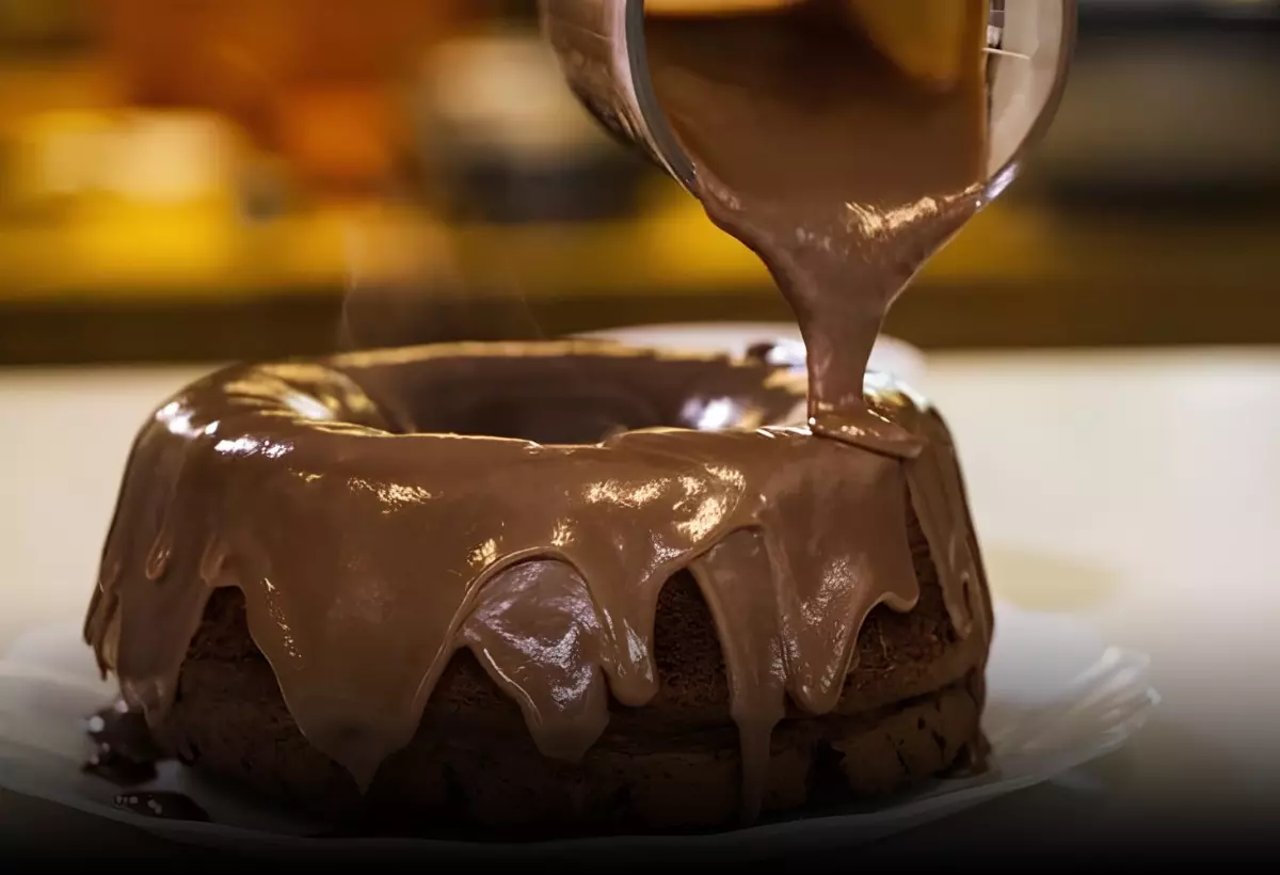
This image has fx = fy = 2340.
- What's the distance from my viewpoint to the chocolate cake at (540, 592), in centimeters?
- Around 60 centimeters.
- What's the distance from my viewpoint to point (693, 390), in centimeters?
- Around 77 centimeters.
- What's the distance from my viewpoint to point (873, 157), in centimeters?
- Around 64 centimeters.
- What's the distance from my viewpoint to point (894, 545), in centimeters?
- Around 65 centimeters.
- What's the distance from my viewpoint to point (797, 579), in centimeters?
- Around 62 centimeters.
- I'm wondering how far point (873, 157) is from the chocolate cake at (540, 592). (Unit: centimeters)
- Around 15 centimeters.
